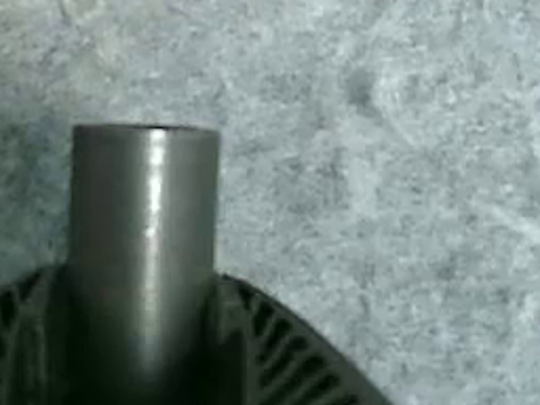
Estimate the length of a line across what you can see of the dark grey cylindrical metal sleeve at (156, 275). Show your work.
Real size ≈ 1.7 cm
Opposite edges: (66, 272), (213, 277)
Size in the image = √((213 - 66)² + (277 - 272)²) = 147 px
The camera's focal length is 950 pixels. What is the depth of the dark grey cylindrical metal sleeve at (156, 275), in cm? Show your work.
Distance = focal length × real size / size in the image = 950 × 1.7 / 147 = 11.0 cm
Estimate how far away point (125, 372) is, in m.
0.106
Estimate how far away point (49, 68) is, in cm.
20.6
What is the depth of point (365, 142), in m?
0.193
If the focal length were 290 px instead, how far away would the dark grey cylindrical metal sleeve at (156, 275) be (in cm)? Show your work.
Distance = focal length × real size / size in the image = 290 × 1.7 / 147 = 3.4 cm
